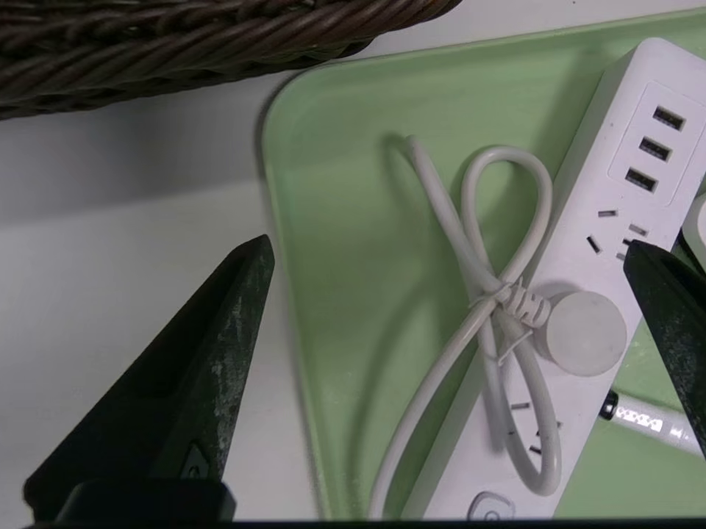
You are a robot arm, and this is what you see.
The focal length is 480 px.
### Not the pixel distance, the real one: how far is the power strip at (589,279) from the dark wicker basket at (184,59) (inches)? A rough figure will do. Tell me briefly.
They're about 6 inches apart.

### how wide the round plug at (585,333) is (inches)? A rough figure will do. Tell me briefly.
Around 1 inch across.

